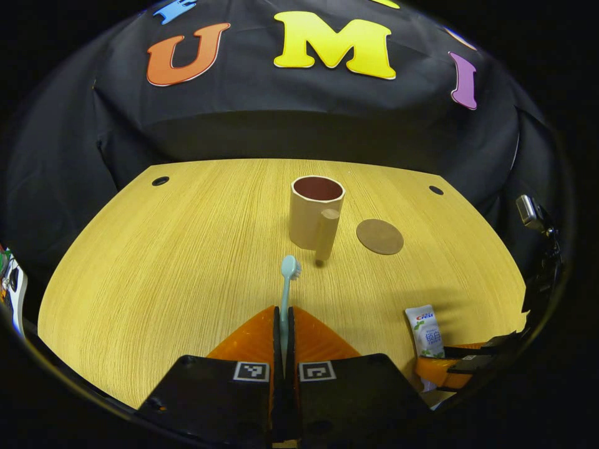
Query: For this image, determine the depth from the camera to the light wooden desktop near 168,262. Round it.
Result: roughly 10 inches
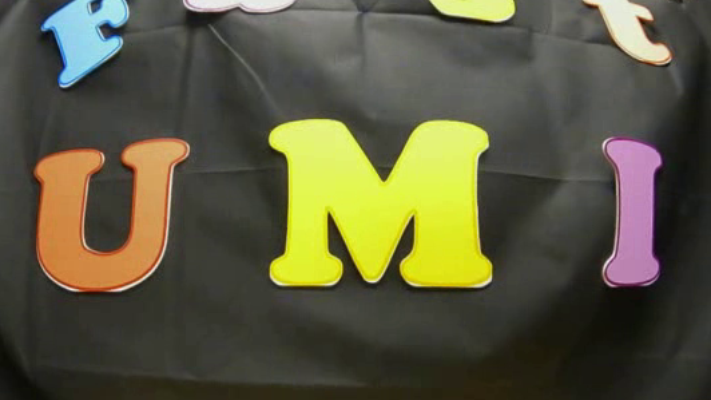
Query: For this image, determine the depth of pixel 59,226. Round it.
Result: roughly 22 inches
